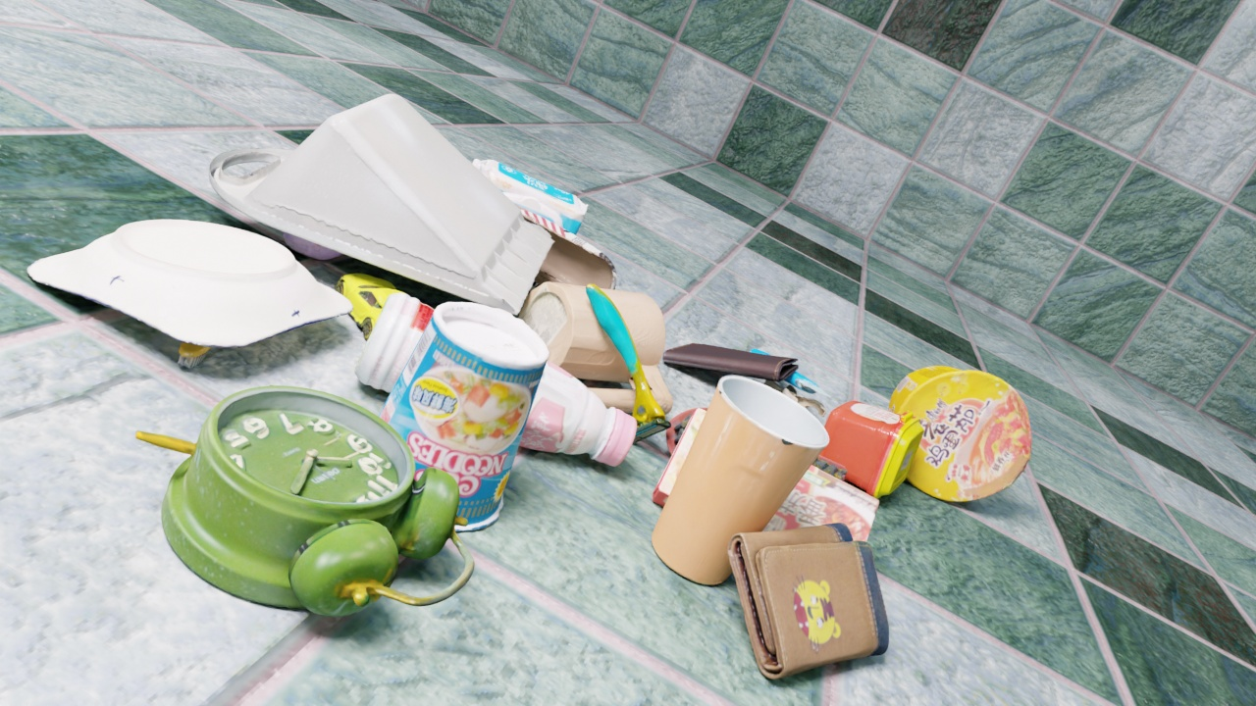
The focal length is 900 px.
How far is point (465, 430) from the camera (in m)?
0.49
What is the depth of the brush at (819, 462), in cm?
72.2
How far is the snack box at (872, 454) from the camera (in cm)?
86.4
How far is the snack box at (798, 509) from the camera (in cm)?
65.8
